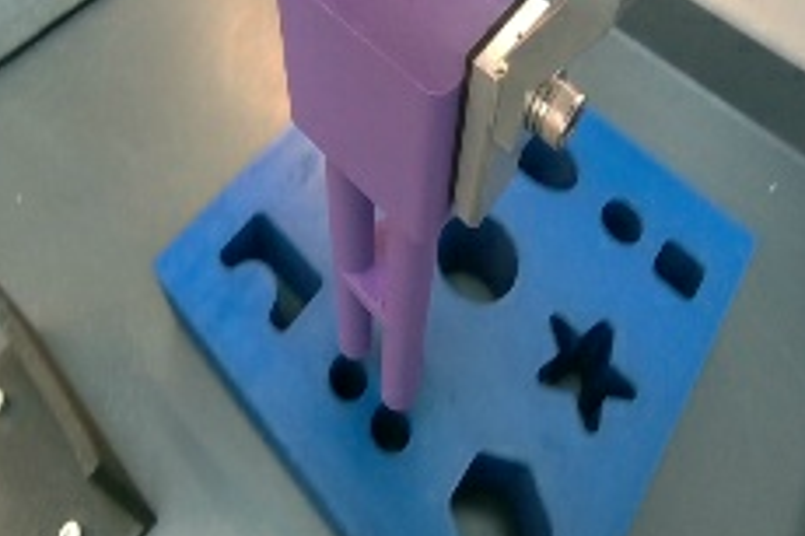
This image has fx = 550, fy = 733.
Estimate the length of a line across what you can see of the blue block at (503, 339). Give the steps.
Real size ≈ 23.0 cm
Edges: (304, 489), (694, 197)
Apparent size = √((694 - 304)² + (489 - 197)²) = 487 px
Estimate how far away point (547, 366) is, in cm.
25.4
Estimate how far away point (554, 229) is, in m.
0.282
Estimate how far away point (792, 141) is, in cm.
36.6
